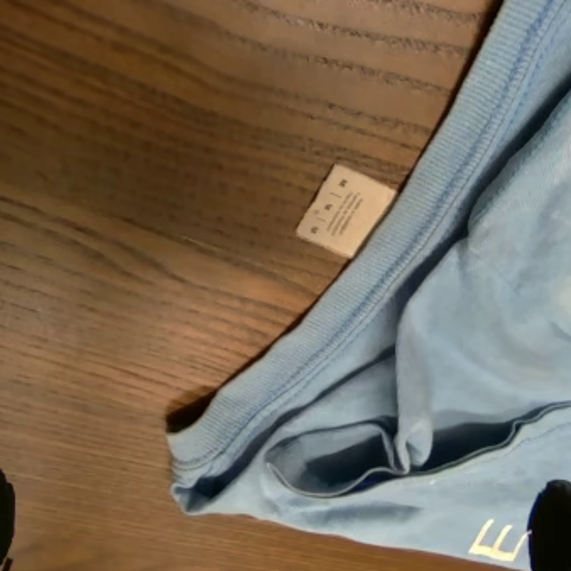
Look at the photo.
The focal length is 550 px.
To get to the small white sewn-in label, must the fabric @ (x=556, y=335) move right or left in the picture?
left
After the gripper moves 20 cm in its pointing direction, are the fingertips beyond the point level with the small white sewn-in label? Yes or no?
yes
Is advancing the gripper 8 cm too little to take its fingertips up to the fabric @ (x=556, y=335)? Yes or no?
yes
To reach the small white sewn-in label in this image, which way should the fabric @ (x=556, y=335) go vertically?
up
